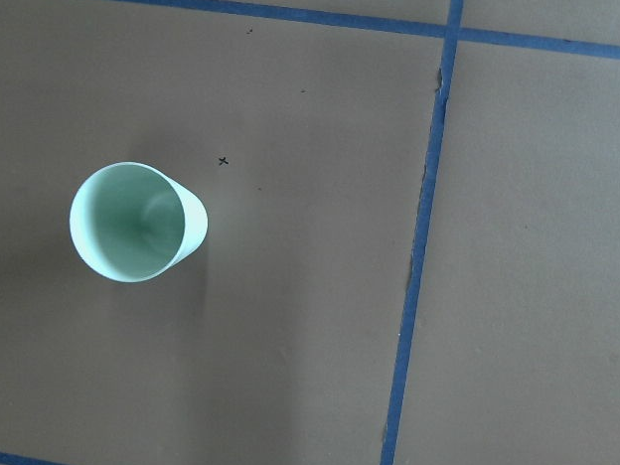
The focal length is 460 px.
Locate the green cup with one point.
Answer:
(137, 221)

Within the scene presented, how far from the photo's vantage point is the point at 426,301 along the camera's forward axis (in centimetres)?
36.1

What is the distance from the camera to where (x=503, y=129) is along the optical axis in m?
0.355

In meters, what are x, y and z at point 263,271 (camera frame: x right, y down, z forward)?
(-0.037, 0.032, 0.369)

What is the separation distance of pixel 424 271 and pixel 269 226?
0.419 feet

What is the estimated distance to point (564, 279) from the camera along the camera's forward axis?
0.354 meters

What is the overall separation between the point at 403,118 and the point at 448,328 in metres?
0.168

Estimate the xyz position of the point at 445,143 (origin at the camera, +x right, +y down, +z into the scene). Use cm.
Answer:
(10.6, -6.9, 35.8)

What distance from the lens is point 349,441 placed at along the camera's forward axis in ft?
1.203

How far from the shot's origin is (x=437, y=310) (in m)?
0.361

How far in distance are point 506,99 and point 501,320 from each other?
0.171 meters

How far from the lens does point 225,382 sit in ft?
1.221

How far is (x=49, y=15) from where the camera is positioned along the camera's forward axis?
0.377 meters

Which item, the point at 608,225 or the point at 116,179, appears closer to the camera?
the point at 116,179

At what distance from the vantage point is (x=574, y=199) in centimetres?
35.3

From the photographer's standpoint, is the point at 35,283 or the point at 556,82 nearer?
the point at 556,82

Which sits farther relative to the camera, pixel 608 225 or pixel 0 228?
pixel 0 228

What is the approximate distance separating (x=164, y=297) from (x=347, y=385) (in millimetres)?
163
